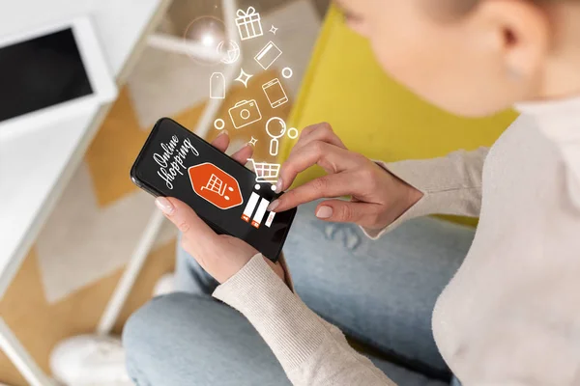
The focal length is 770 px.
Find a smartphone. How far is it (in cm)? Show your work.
Pixel: (212, 187)
Edge pixels: (146, 141), (285, 237)
Apparent span = √((285 − 146)² + (237 − 141)²) = 169 px
Real span ≈ 14.0 cm
Distance from the camera = focal length × real span ÷ apparent span = 770 × 14.0 ÷ 169 = 63.8 cm
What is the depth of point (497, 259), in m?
0.567
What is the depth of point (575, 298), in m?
0.522
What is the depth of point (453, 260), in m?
0.766
